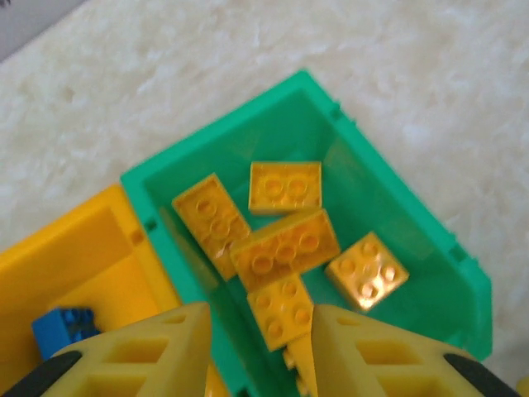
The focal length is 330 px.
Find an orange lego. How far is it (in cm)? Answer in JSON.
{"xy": [366, 272], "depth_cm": 17.9}
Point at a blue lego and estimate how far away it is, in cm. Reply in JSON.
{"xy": [61, 327], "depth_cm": 19.7}
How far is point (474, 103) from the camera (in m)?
0.247
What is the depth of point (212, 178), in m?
0.202
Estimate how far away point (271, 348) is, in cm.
17.2
